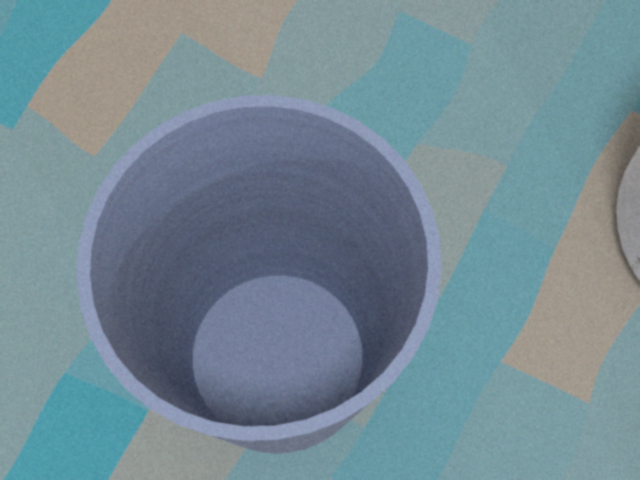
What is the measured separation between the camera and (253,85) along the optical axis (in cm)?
37.2

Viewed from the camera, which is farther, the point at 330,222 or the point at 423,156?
the point at 423,156

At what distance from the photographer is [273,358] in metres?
0.335

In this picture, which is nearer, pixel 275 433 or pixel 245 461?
pixel 275 433

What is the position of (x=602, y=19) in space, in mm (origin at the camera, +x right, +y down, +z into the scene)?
(97, -76, 379)

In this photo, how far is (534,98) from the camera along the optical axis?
369mm

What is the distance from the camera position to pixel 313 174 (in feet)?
0.937

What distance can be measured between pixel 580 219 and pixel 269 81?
113 millimetres

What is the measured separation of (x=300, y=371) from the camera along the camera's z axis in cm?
33.4

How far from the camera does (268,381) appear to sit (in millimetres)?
333

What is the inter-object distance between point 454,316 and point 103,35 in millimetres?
154

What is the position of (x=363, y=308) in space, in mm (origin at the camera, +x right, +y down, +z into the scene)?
(13, 20, 324)

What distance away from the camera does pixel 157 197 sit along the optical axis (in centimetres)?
27.6

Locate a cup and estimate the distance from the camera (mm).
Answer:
(259, 270), 340 mm

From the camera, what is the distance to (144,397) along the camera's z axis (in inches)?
9.38

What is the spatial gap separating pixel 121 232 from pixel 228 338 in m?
0.081

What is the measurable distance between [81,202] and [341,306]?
0.301 ft

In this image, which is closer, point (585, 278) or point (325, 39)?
point (585, 278)
